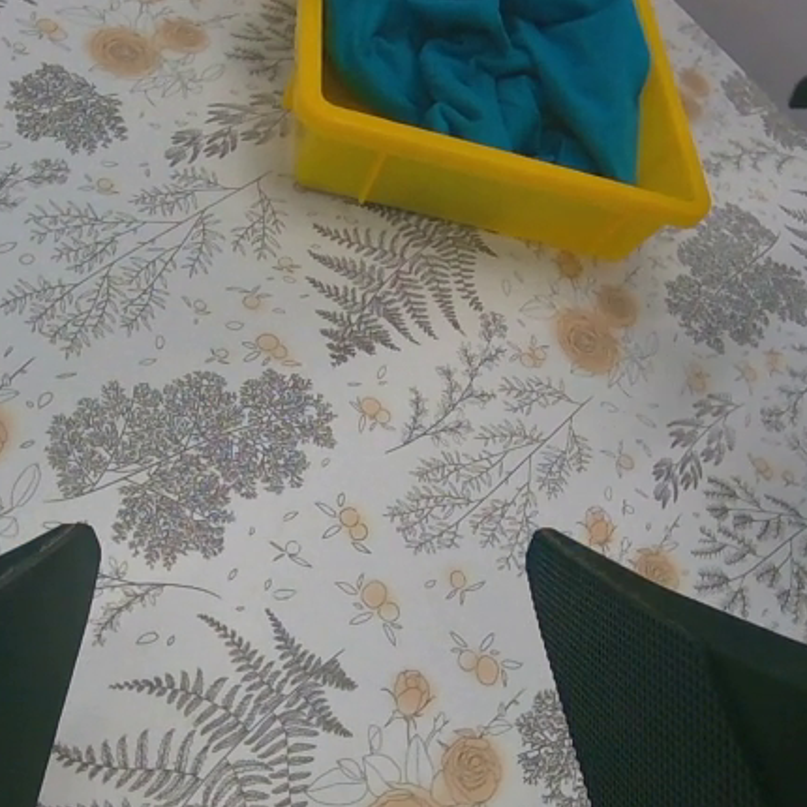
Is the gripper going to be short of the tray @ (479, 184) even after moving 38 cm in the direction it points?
no
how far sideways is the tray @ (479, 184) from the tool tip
8.9 cm right
